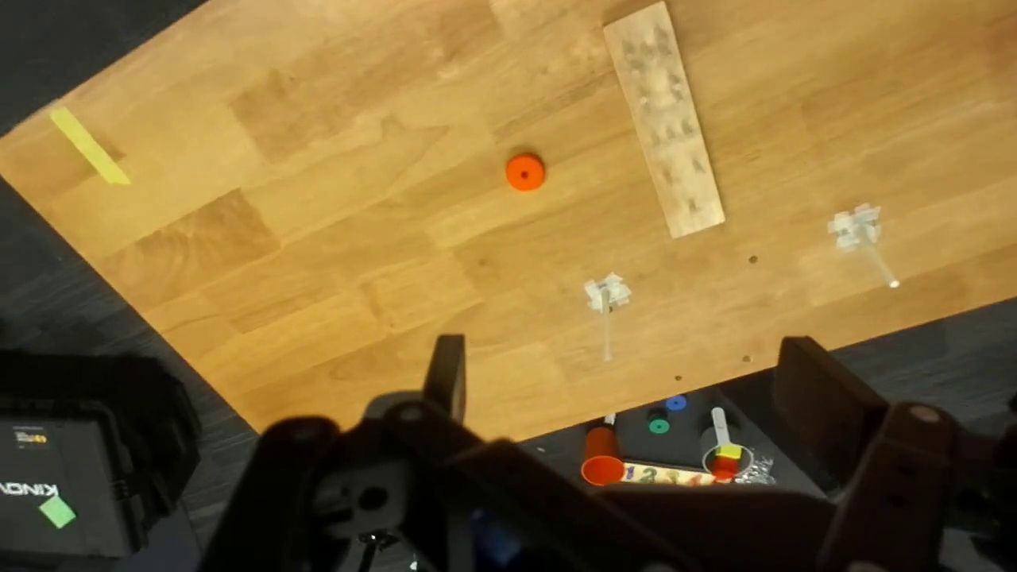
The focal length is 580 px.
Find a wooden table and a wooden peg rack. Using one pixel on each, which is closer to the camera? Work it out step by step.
Wooden table: at (334, 262), depth: about 65.0 cm
Wooden peg rack: at (667, 135), depth: about 53.4 cm
Depths: 53.4 < 65.0
Closer to the camera: wooden peg rack
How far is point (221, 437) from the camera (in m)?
2.149
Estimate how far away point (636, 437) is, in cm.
122.7
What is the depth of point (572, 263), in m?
0.628
